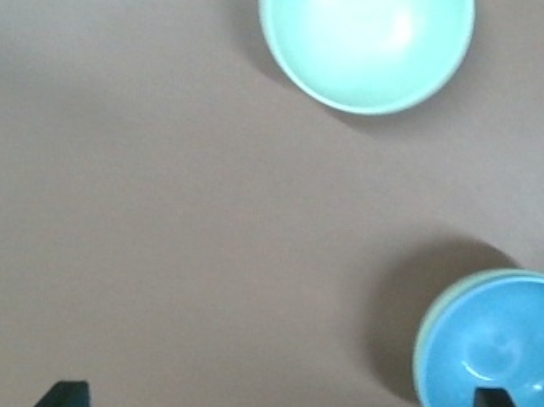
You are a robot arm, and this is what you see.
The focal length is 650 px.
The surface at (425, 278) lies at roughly 489 millimetres from the camera.
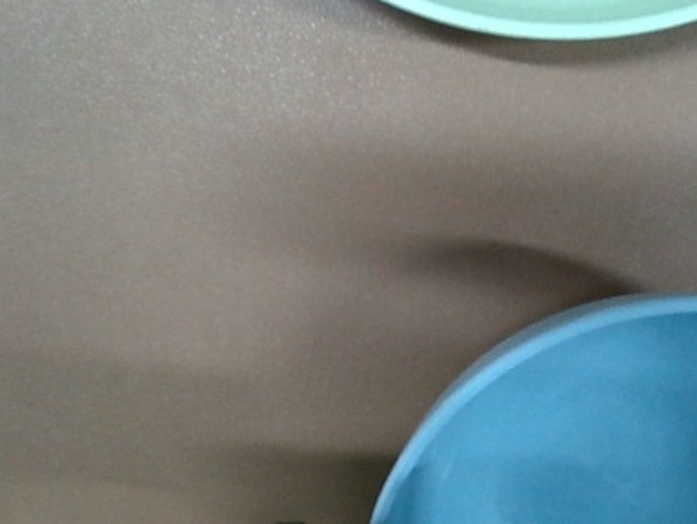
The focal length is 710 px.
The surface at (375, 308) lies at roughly 192 millimetres from the camera.
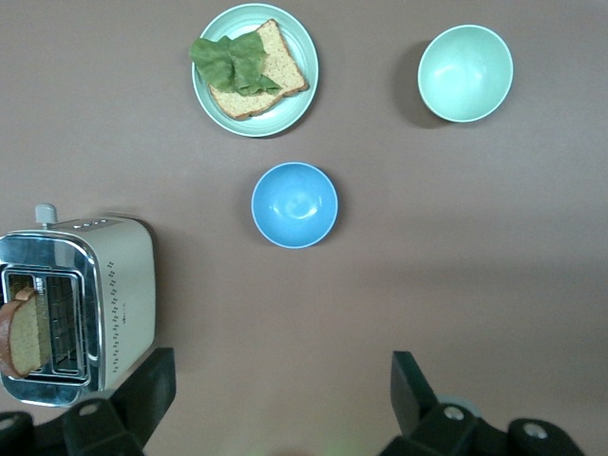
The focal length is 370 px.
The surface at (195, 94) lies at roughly 607 millimetres from the camera.
